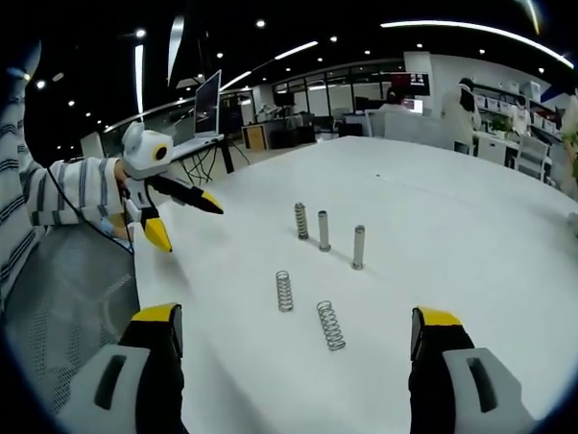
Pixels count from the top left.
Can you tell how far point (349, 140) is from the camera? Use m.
1.024 meters
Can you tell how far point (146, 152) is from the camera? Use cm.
22.2 centimeters
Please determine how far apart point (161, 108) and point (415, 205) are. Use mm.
6558 millimeters
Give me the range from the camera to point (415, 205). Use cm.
34.5 centimeters
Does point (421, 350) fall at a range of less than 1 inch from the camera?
no
